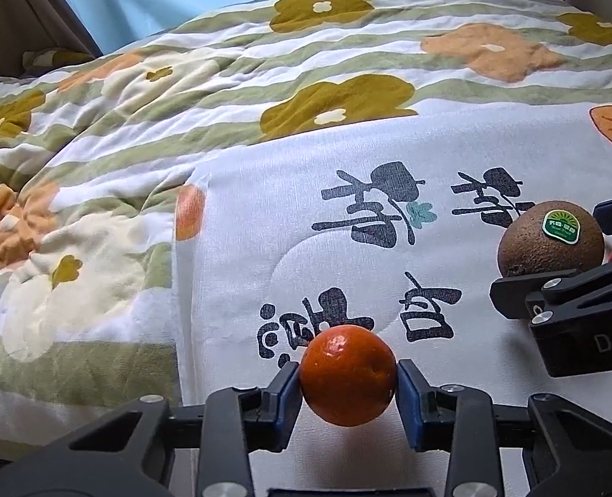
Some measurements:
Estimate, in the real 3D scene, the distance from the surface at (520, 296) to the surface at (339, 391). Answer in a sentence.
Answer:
In the real scene, the surface at (520, 296) and the surface at (339, 391) are separated by 84 millimeters, point to point.
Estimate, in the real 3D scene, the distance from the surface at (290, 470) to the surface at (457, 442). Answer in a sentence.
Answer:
In the real scene, the surface at (290, 470) and the surface at (457, 442) are separated by 100 millimeters, point to point.
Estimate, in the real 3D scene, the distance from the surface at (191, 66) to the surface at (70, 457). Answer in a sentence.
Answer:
In the real scene, the surface at (191, 66) and the surface at (70, 457) are separated by 917 millimeters, point to point.
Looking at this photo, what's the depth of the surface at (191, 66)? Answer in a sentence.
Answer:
The depth of the surface at (191, 66) is 844 millimeters.
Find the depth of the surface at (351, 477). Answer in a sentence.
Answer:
The surface at (351, 477) sits 147 millimeters from the camera.
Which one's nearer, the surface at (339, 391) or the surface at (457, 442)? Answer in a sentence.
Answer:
Depth-wise, of the surface at (339, 391) and the surface at (457, 442), the nearer is the surface at (457, 442).
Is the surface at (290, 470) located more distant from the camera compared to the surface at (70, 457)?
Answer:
Yes
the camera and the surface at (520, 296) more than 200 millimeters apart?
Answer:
No
